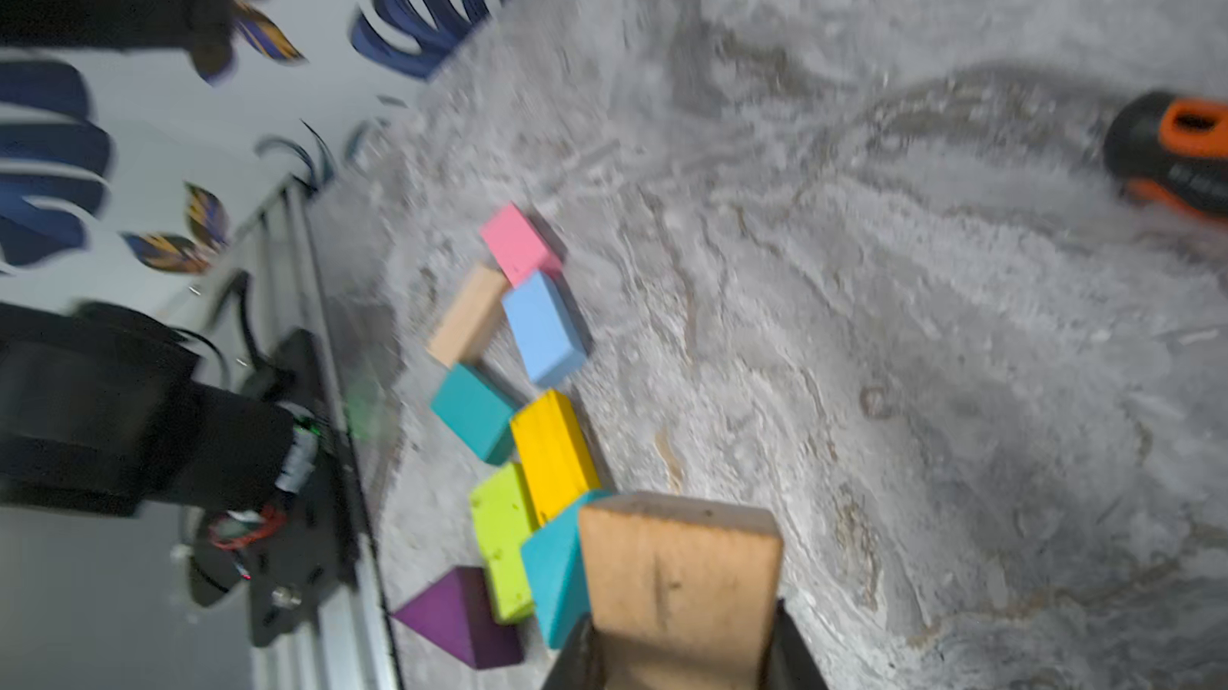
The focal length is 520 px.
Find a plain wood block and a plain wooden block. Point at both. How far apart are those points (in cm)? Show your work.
Plain wood block: at (472, 319), depth ≈ 29.5 cm
Plain wooden block: at (682, 562), depth ≈ 7.9 cm
Difference in the image plane ≈ 13.0 cm
Depth difference = 29.5 - 7.9 = 21.6 cm
Total distance = √(difference in the image plane² + depth difference²) = √(13.0² + 21.6²) = 25.2 cm
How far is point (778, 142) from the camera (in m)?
0.267
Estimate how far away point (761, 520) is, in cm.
8.5
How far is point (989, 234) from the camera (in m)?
0.207
